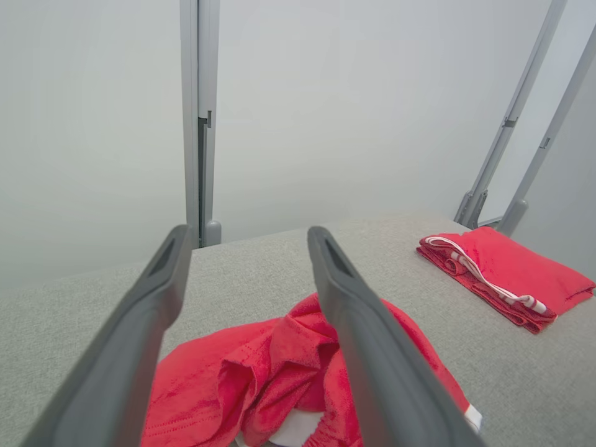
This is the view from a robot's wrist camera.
* **3D dist the spot at (x=498, y=223) to the spot at (x=53, y=308):** 148.2 cm
* **the spot at (x=209, y=21) z-depth:** 50.8 cm
* **depth at the spot at (x=233, y=378):** 20.0 cm
* **est. distance the spot at (x=286, y=177) to the spot at (x=209, y=21):** 37.7 cm
* **the spot at (x=532, y=187) to the spot at (x=315, y=61) straight line:** 97.7 cm
* **the spot at (x=498, y=223) distance from viewpoint:** 131.8 cm
* **estimated depth of the spot at (x=315, y=61):** 65.6 cm
